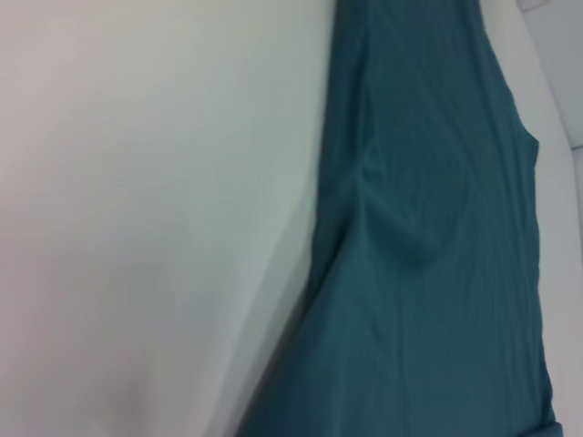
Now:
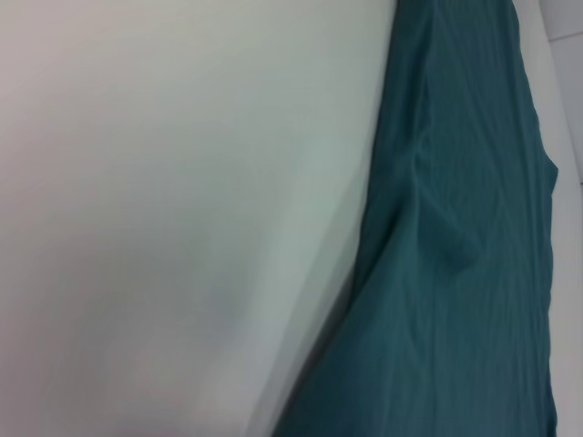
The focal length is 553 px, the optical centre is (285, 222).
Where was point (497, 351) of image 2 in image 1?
[478, 336]
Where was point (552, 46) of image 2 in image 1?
[526, 17]
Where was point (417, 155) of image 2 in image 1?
[364, 168]
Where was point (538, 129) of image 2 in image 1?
[514, 106]
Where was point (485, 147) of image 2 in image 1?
[449, 139]
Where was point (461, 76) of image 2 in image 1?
[415, 74]
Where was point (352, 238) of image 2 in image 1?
[300, 261]
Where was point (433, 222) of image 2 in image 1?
[387, 229]
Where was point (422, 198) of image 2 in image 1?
[373, 208]
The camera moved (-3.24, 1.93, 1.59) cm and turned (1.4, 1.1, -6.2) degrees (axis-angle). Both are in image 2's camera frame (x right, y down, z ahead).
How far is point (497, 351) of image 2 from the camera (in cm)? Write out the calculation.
Same point in image 1: (478, 336)
Lens distortion: small
Without the rotation = (478, 336) rotated by (-1.4, -1.1, 6.2) degrees = (453, 369)
Disparity in x = 453 - 497 = -44 px
Pixels from centre = 453 - 285 = 168 px
Depth = (focal length × move right - pixels from centre × move ahead) / disparity = (553 × (-3.24) - 168 × 1.59) / (-44) = (-1791.72 - 267.12) / (-44) = -2058.84 / (-44) = 46.8 cm
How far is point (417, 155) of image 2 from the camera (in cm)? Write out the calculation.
Same point in image 1: (364, 168)
Lens distortion: small
Without the rotation = (364, 168) rotated by (-1.4, -1.1, 6.2) degrees = (358, 190)
Disparity in x = 358 - 417 = -59 px
Pixels from centre = 358 - 285 = 73 px
Depth = (focal length × move right - pixels from centre × move ahead) / disparity = (553 × (-3.24) - 73 × 1.59) / (-59) = (-1791.72 - 116.07) / (-59) = -1907.79 / (-59) = 32.3 cm
